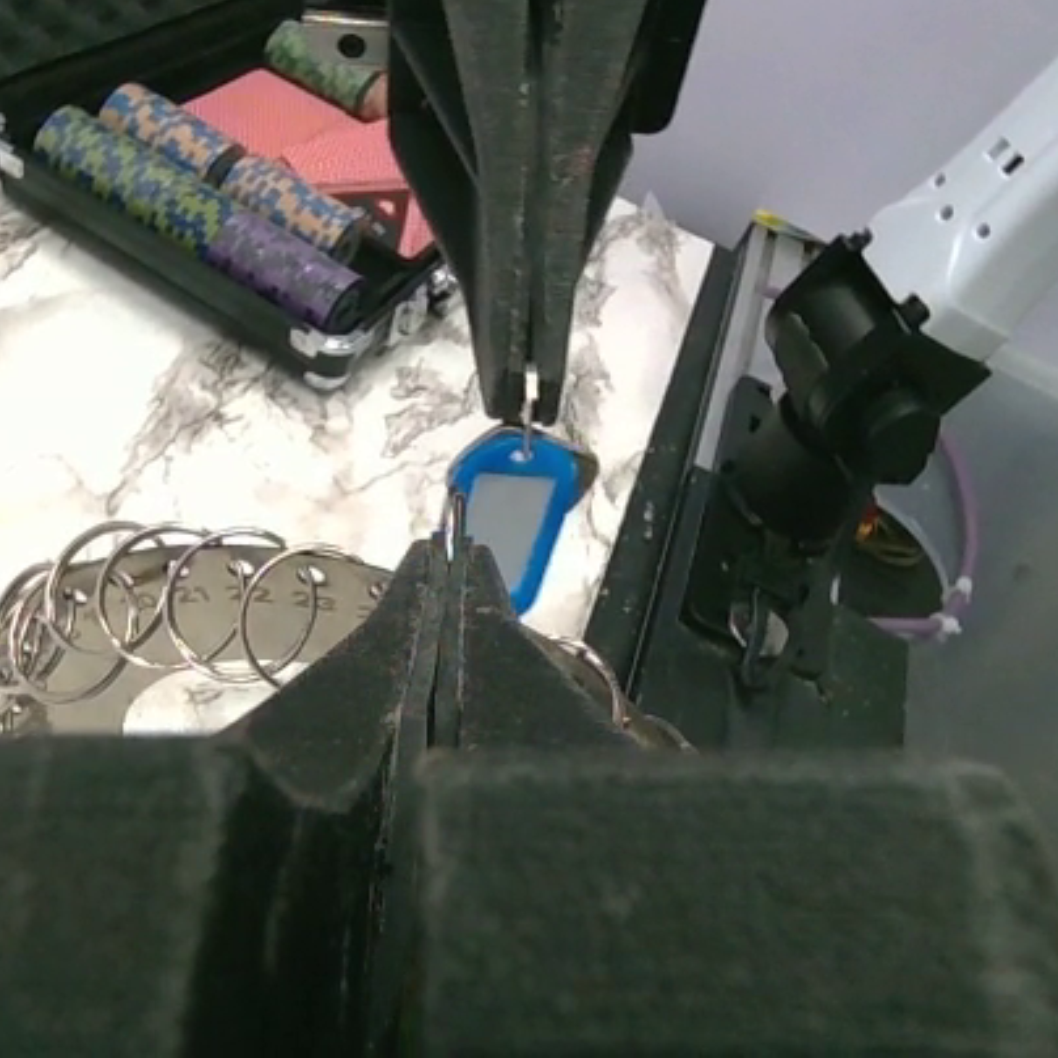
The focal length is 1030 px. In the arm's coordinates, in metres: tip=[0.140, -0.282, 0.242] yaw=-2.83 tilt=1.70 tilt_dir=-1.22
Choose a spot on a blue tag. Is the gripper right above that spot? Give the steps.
Blue tag: at (522, 480)
Spot straight below the gripper: (227, 1050)
Error right in the image ≈ 0.013 m
Error up in the image ≈ 0.026 m
Image right, in the arm's axes = (cos(yaw), sin(yaw)) = (cos(-2.83), sin(-2.83)) = (-0.952, -0.307)
Image up, in the arm's axes = (-sin(yaw), cos(yaw)) = (0.307, -0.952)
Move = error right · image right + error up · image up = 0.013 · (-0.952, -0.307) + 0.026 · (0.307, -0.952) = (-0.004, -0.029) m
Goal = tip + move = (0.140, -0.282) + (-0.004, -0.029) = (0.136, -0.311) m
Distance to move = √((-0.004)² + (-0.029)²) = 0.029 m
Lined up (within 0.02 m)? 0.029 ≥ 0.02, so no
